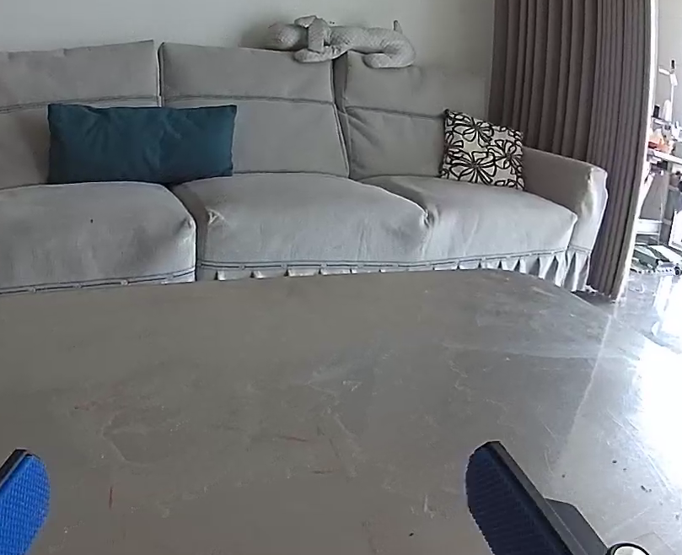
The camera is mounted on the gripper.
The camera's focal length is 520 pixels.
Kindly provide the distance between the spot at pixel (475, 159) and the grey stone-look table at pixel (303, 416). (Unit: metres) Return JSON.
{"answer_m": 1.932}
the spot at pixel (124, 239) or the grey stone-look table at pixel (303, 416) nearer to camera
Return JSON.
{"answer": "grey stone-look table at pixel (303, 416)"}
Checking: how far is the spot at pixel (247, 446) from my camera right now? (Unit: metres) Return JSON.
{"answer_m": 0.431}
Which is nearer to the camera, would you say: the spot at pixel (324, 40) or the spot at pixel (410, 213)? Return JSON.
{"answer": "spot at pixel (410, 213)"}
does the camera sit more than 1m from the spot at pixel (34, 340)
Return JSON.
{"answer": false}
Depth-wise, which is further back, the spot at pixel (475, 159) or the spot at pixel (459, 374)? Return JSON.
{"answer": "spot at pixel (475, 159)"}
